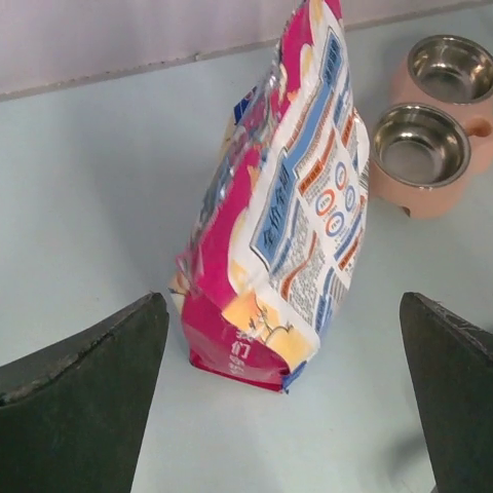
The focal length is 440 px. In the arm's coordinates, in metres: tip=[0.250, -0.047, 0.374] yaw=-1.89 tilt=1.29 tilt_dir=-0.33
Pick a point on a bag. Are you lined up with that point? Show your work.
Bag: at (265, 264)
Where the gripper would land, going straight down: (273, 397)
Gap right in the picture ≈ -0.006 m
Gap up in the picture ≈ 0.063 m
Picture right, in the arm's axes = (cos(yaw), sin(yaw)) = (cos(-1.89), sin(-1.89)) = (-0.314, -0.949)
Picture up, in the arm's axes = (-sin(yaw), cos(yaw)) = (0.949, -0.314)
Move = gap right * picture right + gap up * picture up = -0.006 * (-0.314, -0.949) + 0.063 * (0.949, -0.314) = (0.062, -0.014) m
New position = tip + move = (0.250, -0.047) + (0.062, -0.014) = (0.312, -0.061) m
Length of the move = sqrt(0.062^2 + (-0.014)^2) = 0.064 m
Lined up (within 0.02 m)? 0.064 >= 0.02, so no
